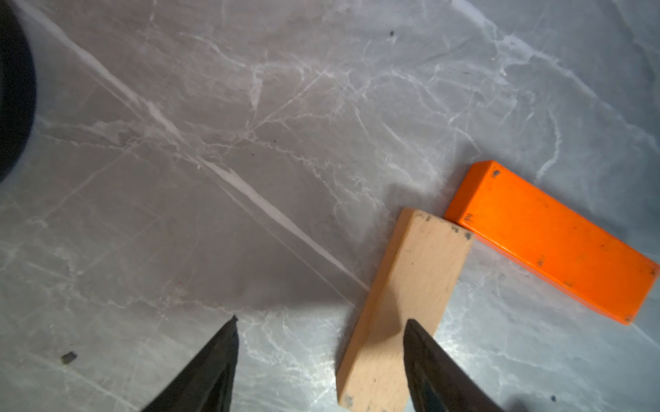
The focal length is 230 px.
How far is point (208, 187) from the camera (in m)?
0.111
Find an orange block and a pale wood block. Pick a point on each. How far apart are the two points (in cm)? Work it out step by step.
Orange block: pixel (537, 232), depth: about 9.9 cm
Pale wood block: pixel (429, 245), depth: about 10.0 cm
Difference across the image: about 4.6 cm
Depth difference = 10.0 - 9.9 = 0.1 cm
Distance = sqrt(difference across the image^2 + depth difference^2) = sqrt(4.6^2 + 0.1^2) = 4.6 cm
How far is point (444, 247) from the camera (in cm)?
10.0
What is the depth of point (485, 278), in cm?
11.3
